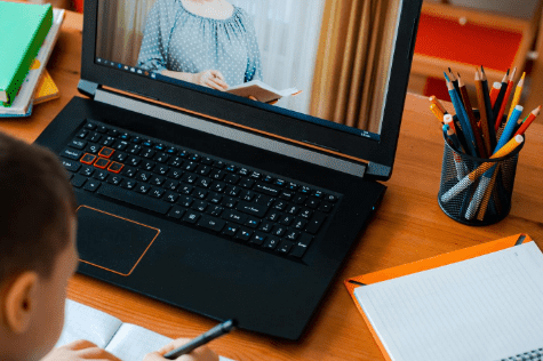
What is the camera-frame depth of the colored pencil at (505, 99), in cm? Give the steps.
Opposite edges: (514, 72), (496, 131)
Actual span parallel to the image plane ≈ 7.3 cm
Apparent span = sqrt((514 - 496)^2 + (131 - 72)^2) = 62 px
Focal length ≈ 770 px
Distance = focal length * actual span / apparent span = 770 * 7.3 / 62 = 90.7 cm
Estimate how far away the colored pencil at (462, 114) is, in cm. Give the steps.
Opposite edges: (448, 73), (474, 155)
Actual span parallel to the image plane ≈ 10.0 cm
Apparent span = sqrt((474 - 448)^2 + (155 - 73)^2) = 86 px
Distance = focal length * actual span / apparent span = 770 * 10.0 / 86 = 89.5 cm
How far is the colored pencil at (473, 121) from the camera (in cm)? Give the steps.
Opposite edges: (475, 80), (486, 158)
Actual span parallel to the image plane ≈ 9.0 cm
Apparent span = sqrt((486 - 475)^2 + (158 - 80)^2) = 79 px
Distance = focal length * actual span / apparent span = 770 * 9.0 / 79 = 87.7 cm
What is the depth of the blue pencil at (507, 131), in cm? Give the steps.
Opposite edges: (517, 105), (496, 151)
Actual span parallel to the image plane ≈ 5.8 cm
Apparent span = sqrt((517 - 496)^2 + (151 - 105)^2) = 51 px
Distance = focal length * actual span / apparent span = 770 * 5.8 / 51 = 87.6 cm
